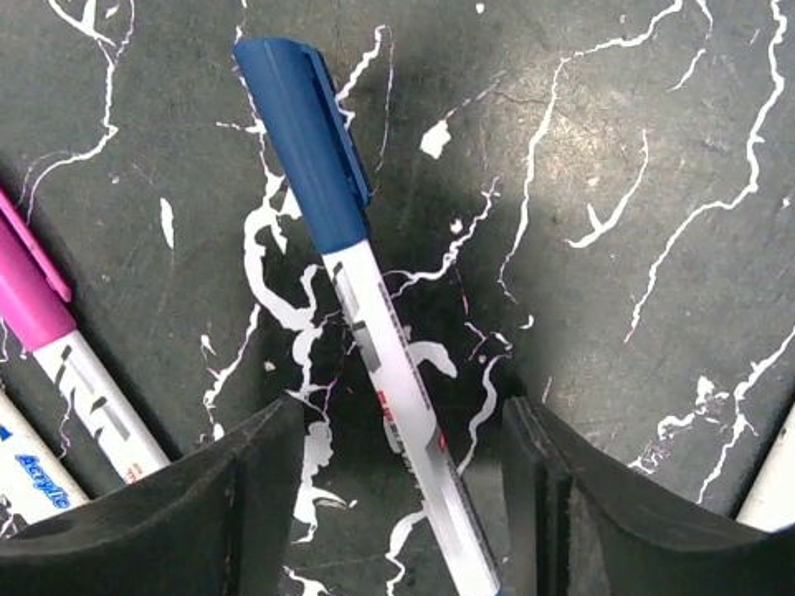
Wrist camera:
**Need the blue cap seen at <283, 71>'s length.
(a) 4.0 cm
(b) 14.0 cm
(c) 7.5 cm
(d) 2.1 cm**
(a) 4.0 cm

